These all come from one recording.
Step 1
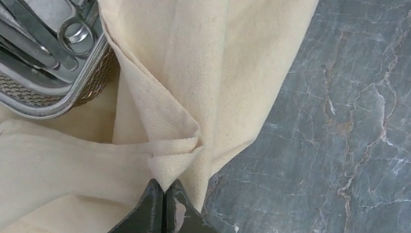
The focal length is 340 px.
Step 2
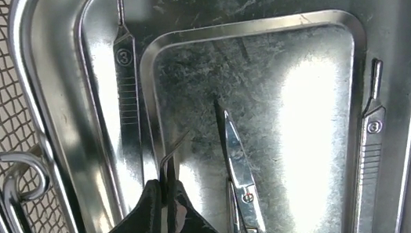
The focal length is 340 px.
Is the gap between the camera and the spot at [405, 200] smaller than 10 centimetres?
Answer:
no
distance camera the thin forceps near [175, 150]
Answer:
16.9 centimetres
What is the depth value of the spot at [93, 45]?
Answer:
15.0 centimetres
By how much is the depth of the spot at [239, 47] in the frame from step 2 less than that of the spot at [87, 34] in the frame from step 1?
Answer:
9.0 centimetres
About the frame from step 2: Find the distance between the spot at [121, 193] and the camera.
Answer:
17.4 centimetres
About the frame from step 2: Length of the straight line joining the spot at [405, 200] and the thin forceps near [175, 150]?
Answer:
12.2 centimetres
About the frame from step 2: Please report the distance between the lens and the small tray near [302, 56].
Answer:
15.8 centimetres
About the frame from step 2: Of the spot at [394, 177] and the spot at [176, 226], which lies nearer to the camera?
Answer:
the spot at [176, 226]
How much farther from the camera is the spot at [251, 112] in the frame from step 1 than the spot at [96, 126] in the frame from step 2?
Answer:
6.8 centimetres
